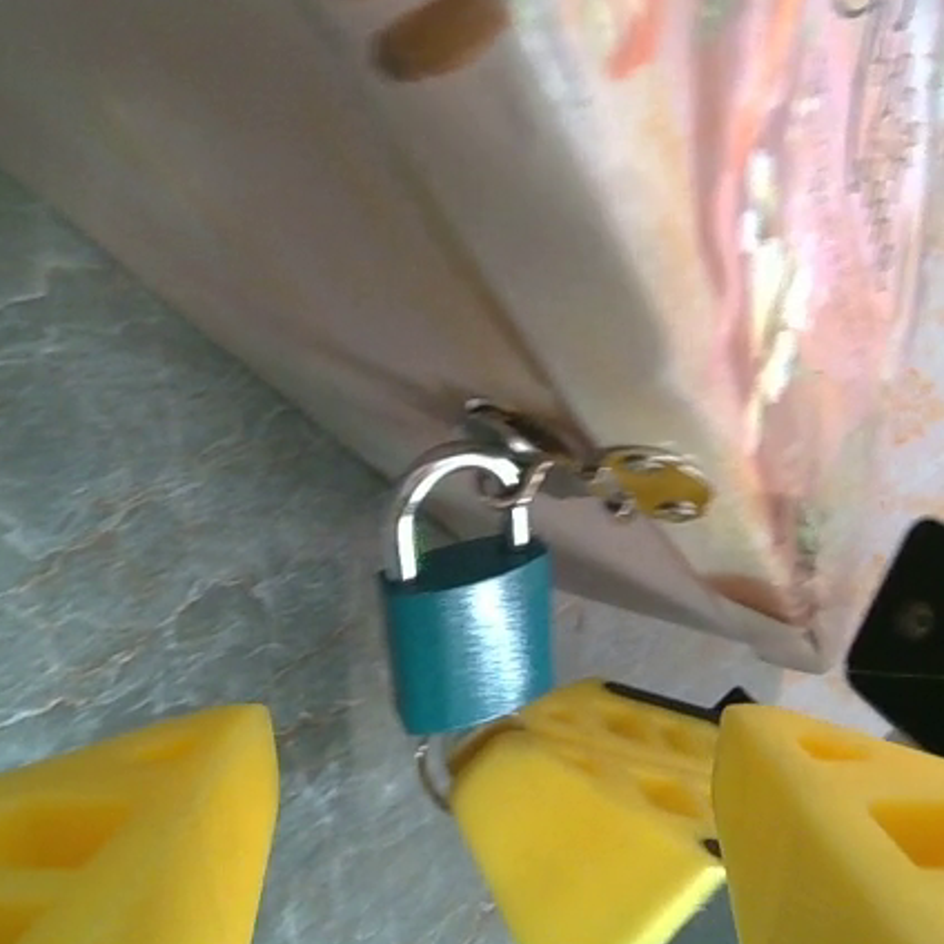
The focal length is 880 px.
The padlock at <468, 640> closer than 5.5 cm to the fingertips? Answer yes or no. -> yes
